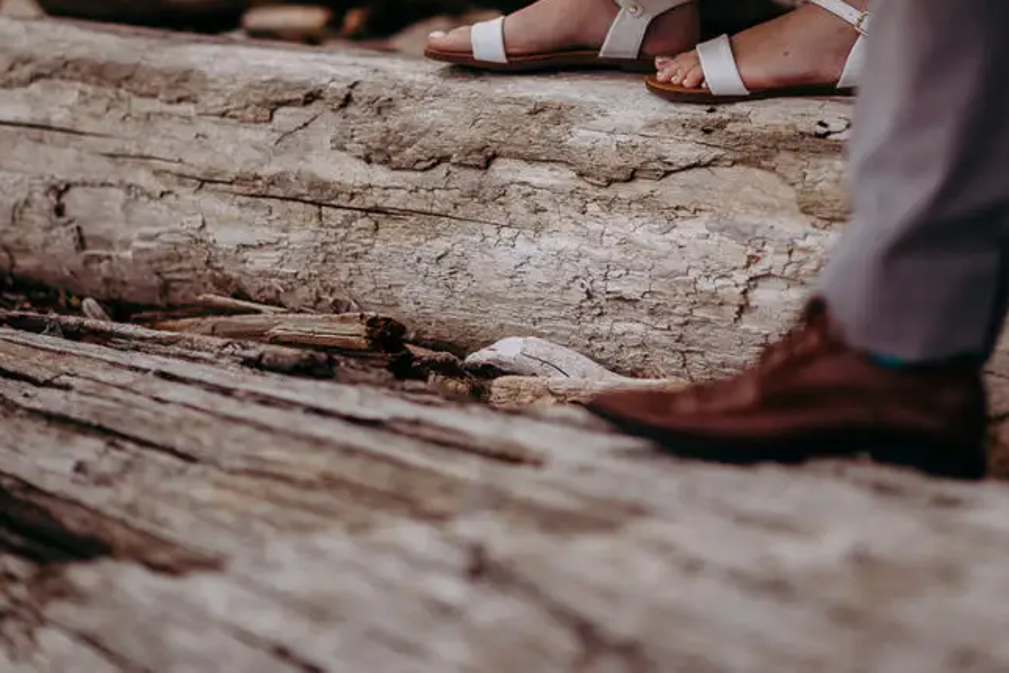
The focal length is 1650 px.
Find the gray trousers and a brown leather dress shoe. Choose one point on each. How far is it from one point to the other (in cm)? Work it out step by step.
Gray trousers: pixel (950, 88), depth: about 110.1 cm
Brown leather dress shoe: pixel (818, 407), depth: about 115.4 cm
Gap in the image plane: about 23.6 cm
Depth gap = 115.4 - 110.1 = 5.3 cm
Distance = sqrt(gap in the image plane^2 + depth gap^2) = sqrt(23.6^2 + 5.3^2) = 24.2 cm
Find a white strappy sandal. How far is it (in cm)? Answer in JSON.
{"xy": [609, 50], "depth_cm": 169.0}
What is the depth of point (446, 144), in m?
1.632
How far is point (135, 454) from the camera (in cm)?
127.8
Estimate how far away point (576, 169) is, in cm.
157.6
